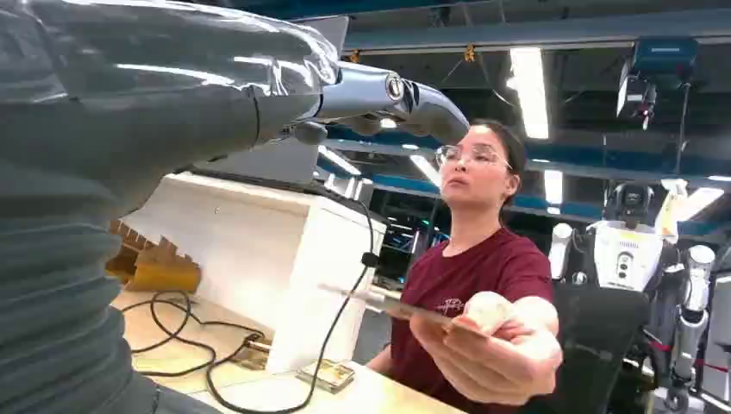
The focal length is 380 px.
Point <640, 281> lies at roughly one hundred seventy-seven centimetres from the camera.
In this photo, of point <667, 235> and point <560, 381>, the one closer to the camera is point <560, 381>.
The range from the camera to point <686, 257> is one hundred seventy-one centimetres.
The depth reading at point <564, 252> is two hundred two centimetres.
